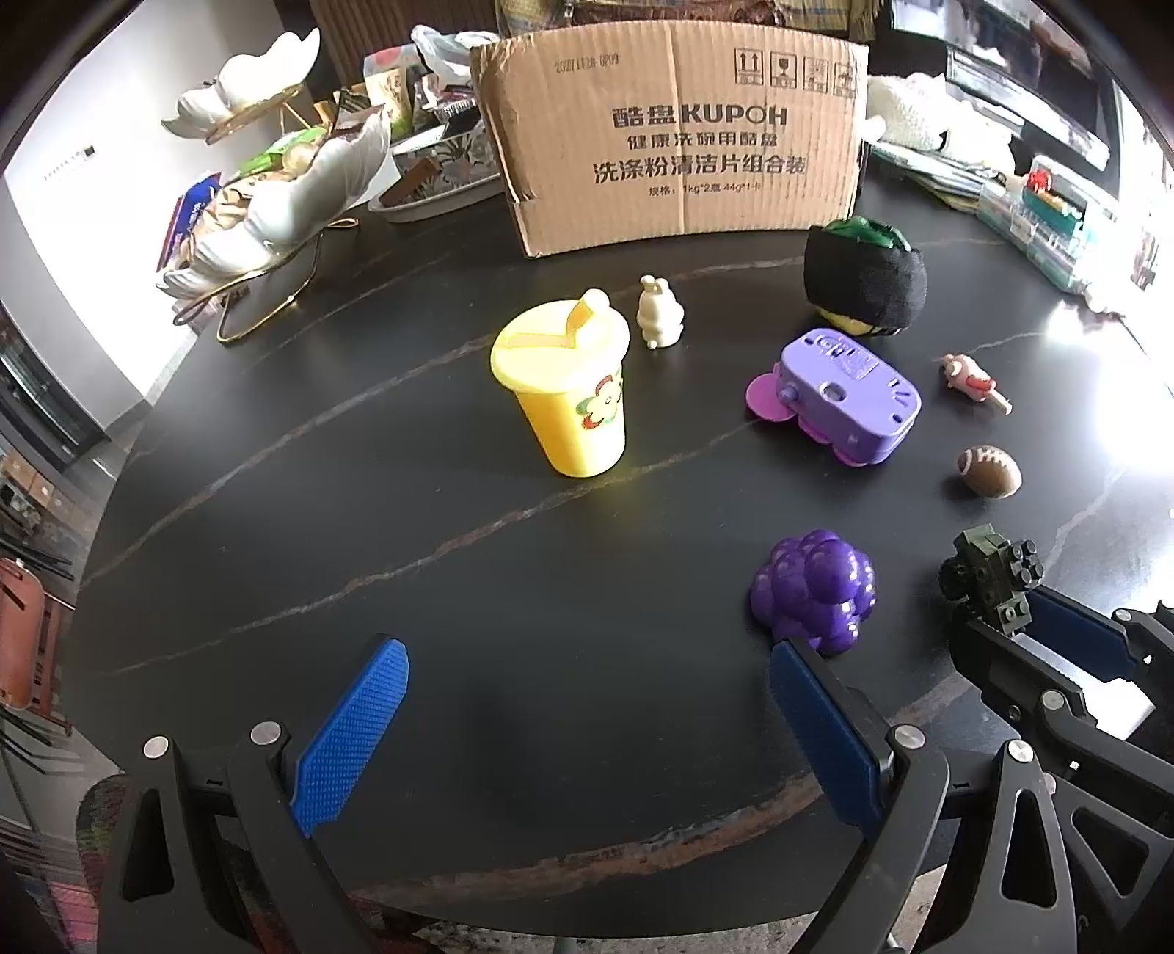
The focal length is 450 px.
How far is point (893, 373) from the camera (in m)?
0.140
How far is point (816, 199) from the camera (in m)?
0.221
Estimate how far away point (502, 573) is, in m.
0.156
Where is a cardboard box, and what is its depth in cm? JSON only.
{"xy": [646, 127], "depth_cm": 18.2}
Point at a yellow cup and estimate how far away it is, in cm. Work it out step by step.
Location: (560, 356)
Endpoints: (526, 415), (626, 352)
Size in the image = sqrt((626 - 526)**2 + (415 - 352)**2) = 118 px
Actual size ~ 3.6 cm
Depth = focal length * actual size / size in the image = 450 * 3.6 / 118 = 13.7 cm
